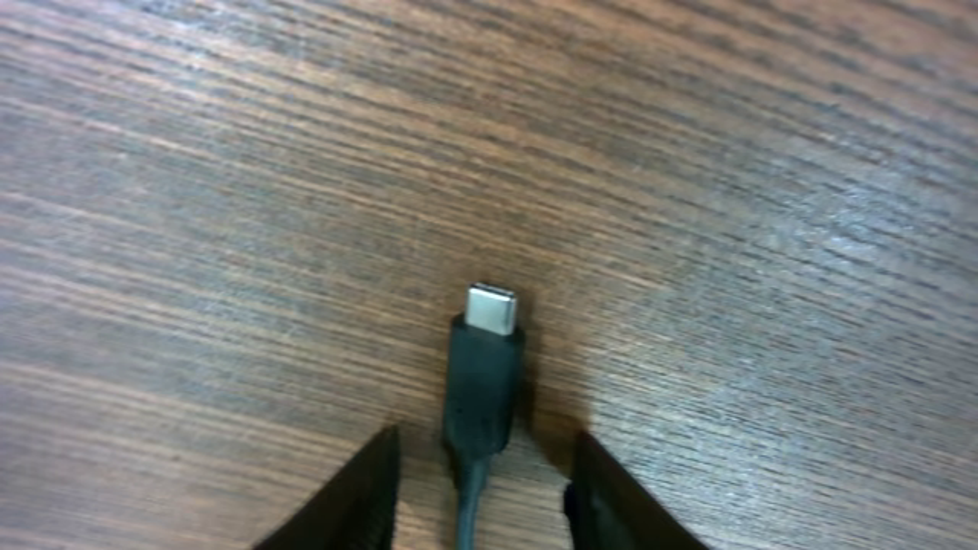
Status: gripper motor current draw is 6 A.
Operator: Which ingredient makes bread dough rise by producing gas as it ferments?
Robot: Yeast
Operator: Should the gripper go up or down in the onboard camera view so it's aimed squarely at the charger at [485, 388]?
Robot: Up
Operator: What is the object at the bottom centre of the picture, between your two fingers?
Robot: It is a black cable with a USB-style connector on its end.
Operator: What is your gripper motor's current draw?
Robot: My gripper motor is drawing 6 A.
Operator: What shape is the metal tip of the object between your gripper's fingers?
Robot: The metal tip is roughly rectangular.
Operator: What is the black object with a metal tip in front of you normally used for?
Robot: It is normally plugged into a device to charge it or transfer data.
